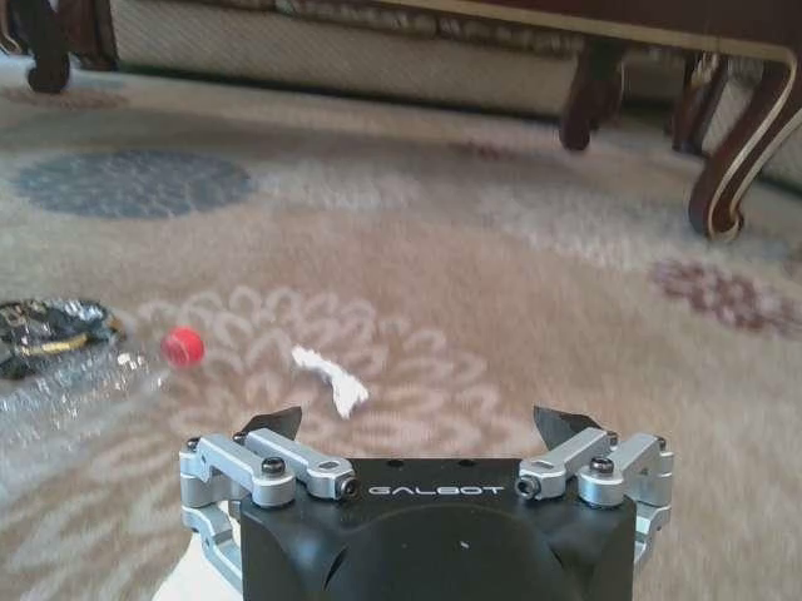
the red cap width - 0.033m
